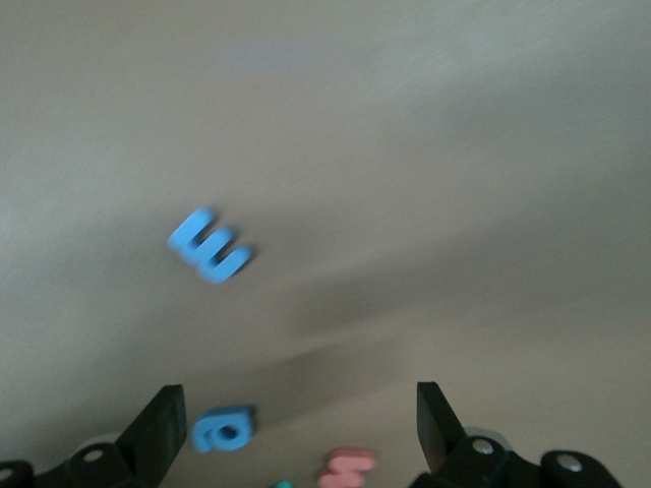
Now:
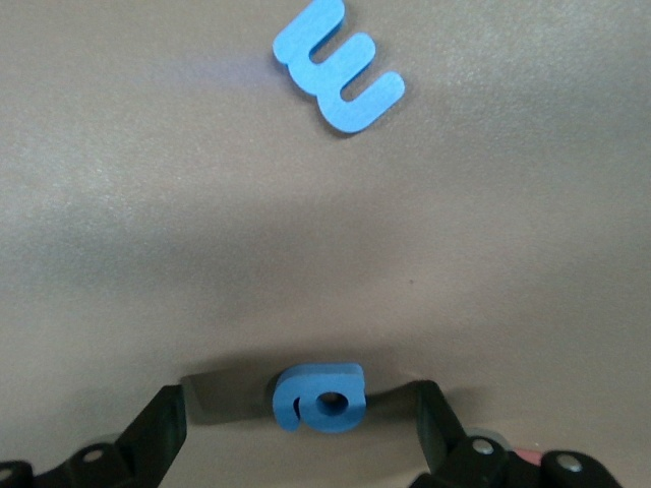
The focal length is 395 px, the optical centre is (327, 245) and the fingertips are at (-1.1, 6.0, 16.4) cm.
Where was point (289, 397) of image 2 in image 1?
[203, 429]
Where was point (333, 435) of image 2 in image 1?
[230, 451]
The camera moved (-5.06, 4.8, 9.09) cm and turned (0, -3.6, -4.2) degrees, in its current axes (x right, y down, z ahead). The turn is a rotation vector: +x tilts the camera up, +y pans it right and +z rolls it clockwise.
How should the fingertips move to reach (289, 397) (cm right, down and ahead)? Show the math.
Match in image 1: (203, 429)
Lens distortion: small
Without the rotation = (203, 429) rotated by (0, 3.6, 4.2) degrees = (217, 417)
Shift in x = 217 - 289 = -72 px
Pixels from centre = 217 - 327 = -110 px
Depth = (focal length * move right - pixels from centre * move ahead) / shift = (395 * (-5.06) - (-110) * 9.09) / (-72) = (-1998.7 - (-999.9)) / (-72) = -998.8 / (-72) = 13.9 cm
Right of the camera = (x - centre x) * depth / focal length = (289 - 327) * 13.9 / 395 = -1.3 cm
Down from the camera = (y - centre y) * depth / focal length = (397 - 245) * 13.9 / 395 = 5.3 cm
Offset = (right, down, depth) - fingertips = (-1.3, 5.3, 13.9) - (-1.1, 6.0, 16.4) = (-0.2, -0.7, -2.5) cm
Is that point where the fingertips would close? yes
